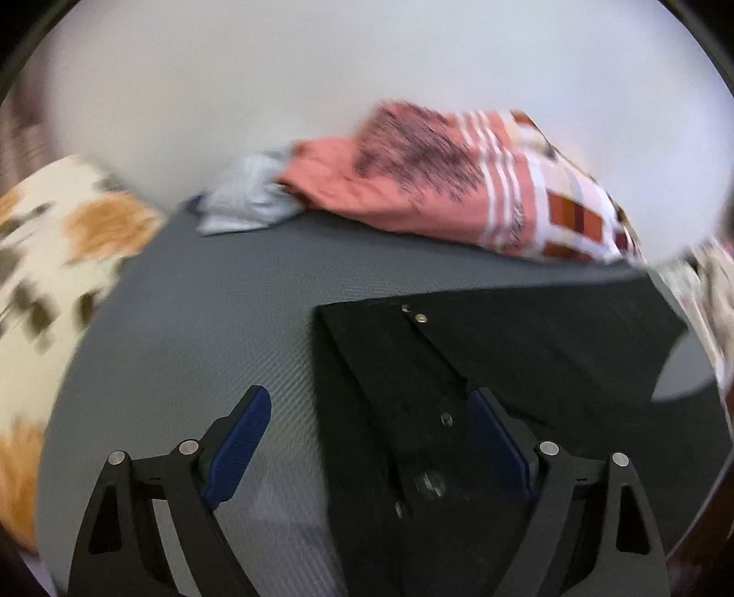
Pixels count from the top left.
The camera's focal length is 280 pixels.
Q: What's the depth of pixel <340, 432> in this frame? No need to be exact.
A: ~0.19 meters
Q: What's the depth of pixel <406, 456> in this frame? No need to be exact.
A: ~0.17 meters
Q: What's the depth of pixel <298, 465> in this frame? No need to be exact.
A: ~0.17 meters
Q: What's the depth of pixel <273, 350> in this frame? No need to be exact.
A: ~0.23 meters
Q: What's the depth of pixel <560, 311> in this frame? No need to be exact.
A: ~0.30 meters
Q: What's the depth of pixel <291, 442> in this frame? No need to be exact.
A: ~0.18 meters
